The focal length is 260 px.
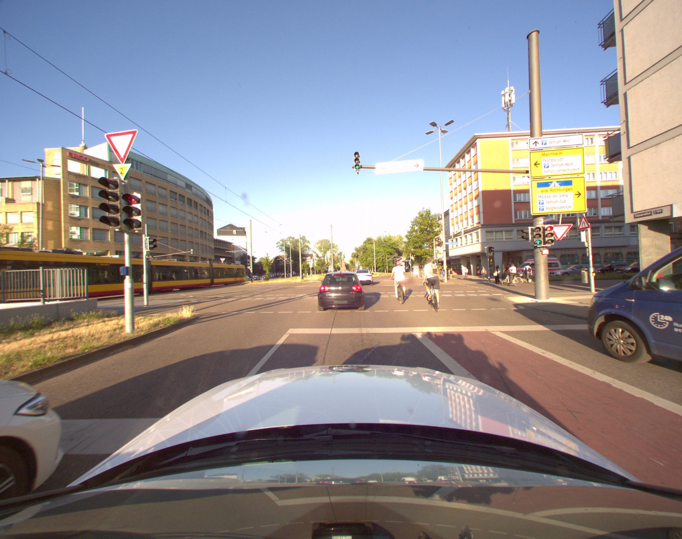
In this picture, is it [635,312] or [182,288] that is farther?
[182,288]

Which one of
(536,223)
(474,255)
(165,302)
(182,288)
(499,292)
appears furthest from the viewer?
(474,255)

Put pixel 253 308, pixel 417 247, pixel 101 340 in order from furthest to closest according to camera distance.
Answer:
pixel 417 247
pixel 253 308
pixel 101 340

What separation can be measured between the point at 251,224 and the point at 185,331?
4221cm

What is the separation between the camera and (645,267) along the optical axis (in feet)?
12.6

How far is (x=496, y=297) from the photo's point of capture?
12.4m

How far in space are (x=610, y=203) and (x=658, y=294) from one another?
12659 millimetres

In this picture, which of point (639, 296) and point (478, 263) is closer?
point (639, 296)

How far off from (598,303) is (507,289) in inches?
501

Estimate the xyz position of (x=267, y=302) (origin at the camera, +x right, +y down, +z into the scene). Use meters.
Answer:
(-3.73, 1.63, 12.10)

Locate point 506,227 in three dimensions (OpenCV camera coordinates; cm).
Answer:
(2543, -632, 4047)

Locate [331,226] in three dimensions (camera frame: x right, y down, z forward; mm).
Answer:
(-2956, -8722, 54740)

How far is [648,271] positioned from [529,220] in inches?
1774

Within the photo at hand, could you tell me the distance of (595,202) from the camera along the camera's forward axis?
1599 inches

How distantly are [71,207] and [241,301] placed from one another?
2307 inches

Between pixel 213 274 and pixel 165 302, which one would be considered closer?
pixel 165 302

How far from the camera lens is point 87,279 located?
9.24 metres

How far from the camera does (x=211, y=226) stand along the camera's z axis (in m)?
79.7

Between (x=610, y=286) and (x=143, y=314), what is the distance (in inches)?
534

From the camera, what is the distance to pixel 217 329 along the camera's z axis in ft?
21.7

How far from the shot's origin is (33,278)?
9.27 meters

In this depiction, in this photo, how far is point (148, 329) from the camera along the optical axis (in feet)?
20.1

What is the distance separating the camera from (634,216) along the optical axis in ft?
36.1
